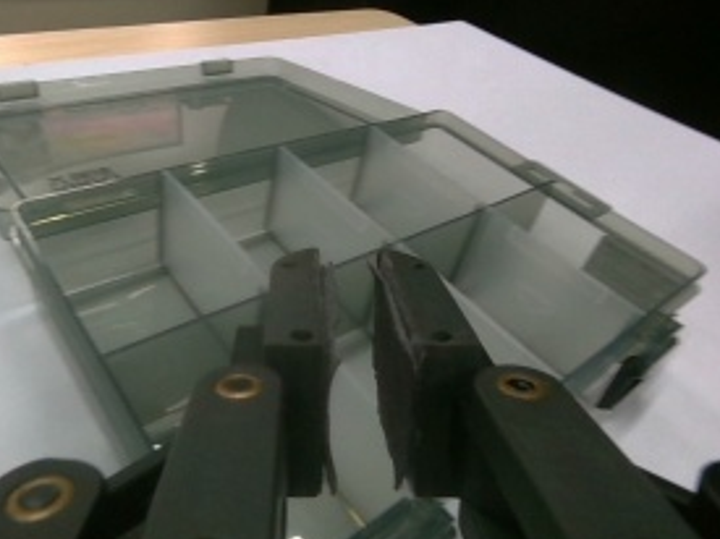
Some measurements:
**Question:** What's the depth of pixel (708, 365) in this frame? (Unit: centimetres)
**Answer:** 24.0

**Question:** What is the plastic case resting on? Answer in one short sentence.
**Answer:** The plastic case is resting on a white surface.

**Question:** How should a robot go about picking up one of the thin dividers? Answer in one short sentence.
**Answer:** Pinch the divider gently by its top edge and lift it straight up, so that it doesn't bend or catch.

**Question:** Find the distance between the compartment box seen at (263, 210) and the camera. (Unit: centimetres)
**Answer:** 22.7

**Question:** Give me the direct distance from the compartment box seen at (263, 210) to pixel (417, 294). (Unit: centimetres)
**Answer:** 16.1

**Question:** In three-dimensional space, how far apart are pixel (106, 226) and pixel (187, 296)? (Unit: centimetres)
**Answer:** 3.7

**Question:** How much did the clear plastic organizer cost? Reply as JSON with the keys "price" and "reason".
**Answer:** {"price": null, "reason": "The photo doesn't show what the organizer cost."}

